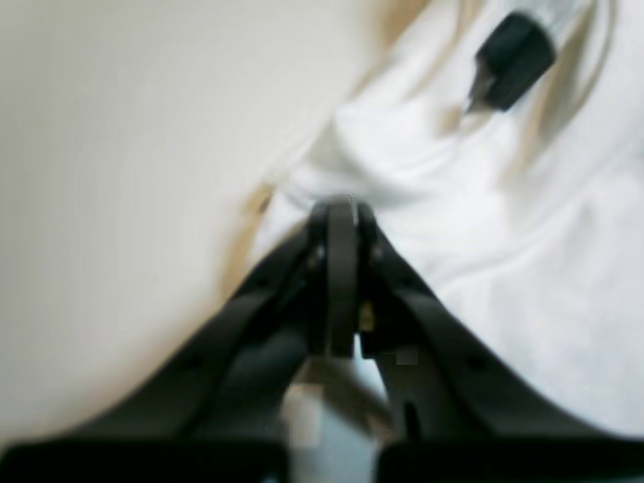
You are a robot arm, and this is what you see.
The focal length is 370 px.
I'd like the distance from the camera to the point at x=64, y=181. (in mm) 146 mm
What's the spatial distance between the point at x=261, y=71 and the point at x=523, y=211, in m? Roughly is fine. 0.12 m
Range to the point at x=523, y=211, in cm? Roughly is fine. 13 cm
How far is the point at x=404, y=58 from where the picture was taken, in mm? 128 mm
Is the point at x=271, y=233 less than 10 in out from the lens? yes
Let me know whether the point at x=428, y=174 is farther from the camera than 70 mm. yes
